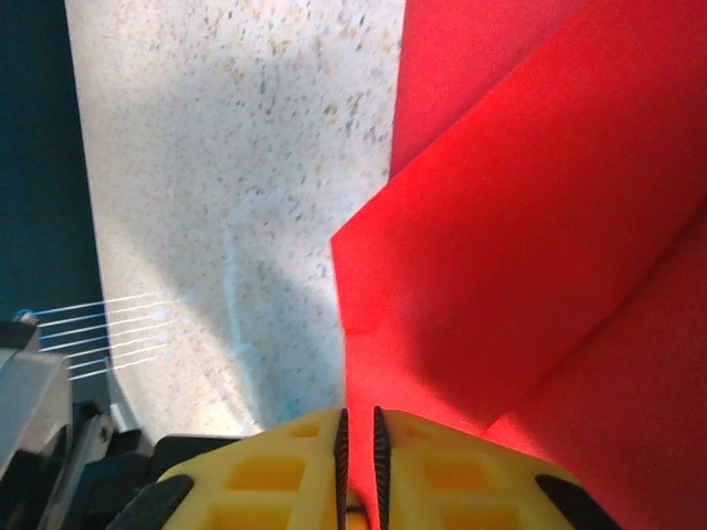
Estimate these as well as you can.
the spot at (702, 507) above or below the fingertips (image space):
below
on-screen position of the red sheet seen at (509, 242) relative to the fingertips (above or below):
above
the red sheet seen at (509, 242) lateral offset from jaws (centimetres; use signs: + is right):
2.2
